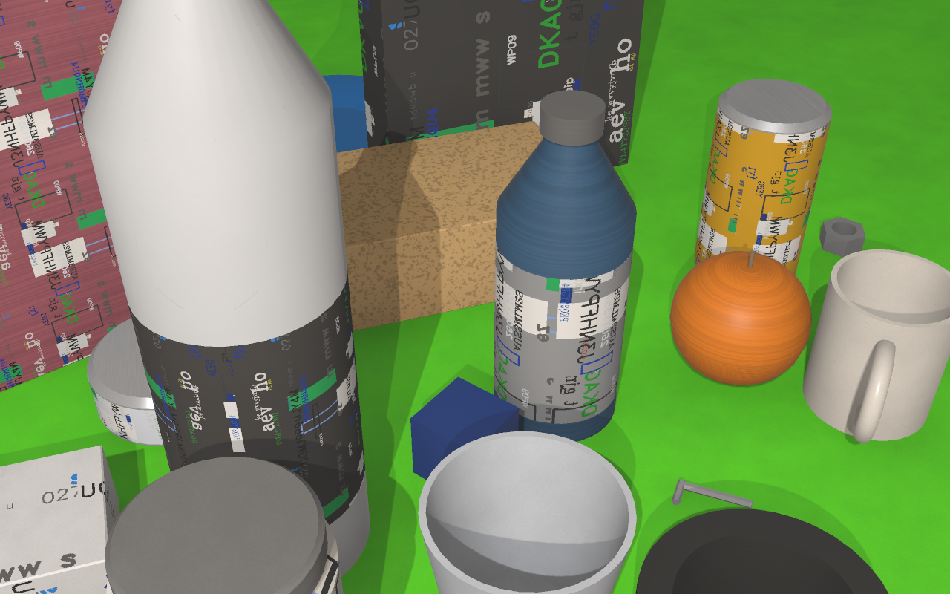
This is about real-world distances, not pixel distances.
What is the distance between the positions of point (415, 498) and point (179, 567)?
0.206m

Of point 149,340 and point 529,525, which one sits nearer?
point 149,340

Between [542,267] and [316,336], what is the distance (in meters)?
0.133

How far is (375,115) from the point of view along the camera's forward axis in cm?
72.1

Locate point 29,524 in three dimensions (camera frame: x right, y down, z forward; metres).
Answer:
(-0.200, 0.102, 0.470)

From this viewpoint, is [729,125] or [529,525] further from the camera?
[729,125]

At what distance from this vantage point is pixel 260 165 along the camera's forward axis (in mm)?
353

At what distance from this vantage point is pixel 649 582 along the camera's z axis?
17.21 inches

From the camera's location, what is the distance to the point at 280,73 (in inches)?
14.01

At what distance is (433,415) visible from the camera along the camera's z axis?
0.529 metres

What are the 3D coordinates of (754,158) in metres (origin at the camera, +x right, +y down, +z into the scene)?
(0.163, -0.081, 0.614)

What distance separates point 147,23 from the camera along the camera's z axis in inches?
13.36

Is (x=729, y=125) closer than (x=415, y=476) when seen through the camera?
No

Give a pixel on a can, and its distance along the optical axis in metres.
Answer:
[763,170], 0.616 metres

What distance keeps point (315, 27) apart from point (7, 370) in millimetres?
525

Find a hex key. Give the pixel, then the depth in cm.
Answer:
(708, 493), 53.6 cm

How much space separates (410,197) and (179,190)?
0.304m

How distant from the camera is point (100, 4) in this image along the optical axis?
52.5 centimetres

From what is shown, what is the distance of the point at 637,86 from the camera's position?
2.984 feet
